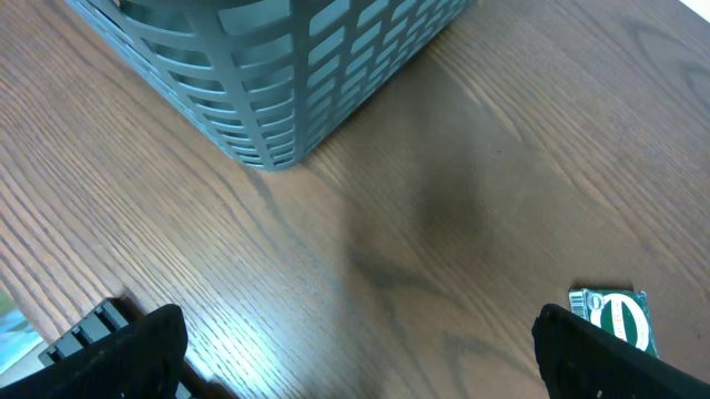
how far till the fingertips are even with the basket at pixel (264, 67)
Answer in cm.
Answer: ~10.0 centimetres
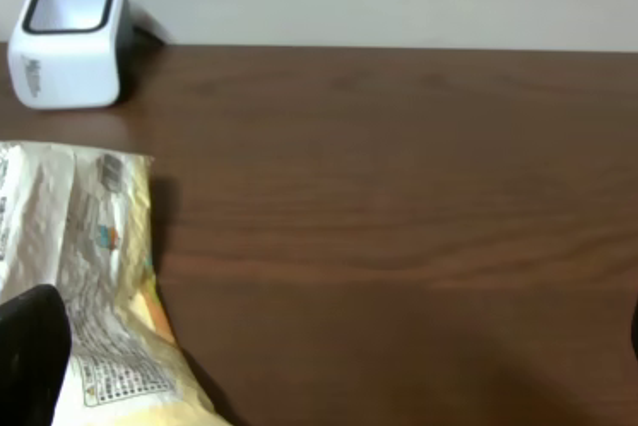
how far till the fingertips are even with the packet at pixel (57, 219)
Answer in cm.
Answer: ~15.1 centimetres
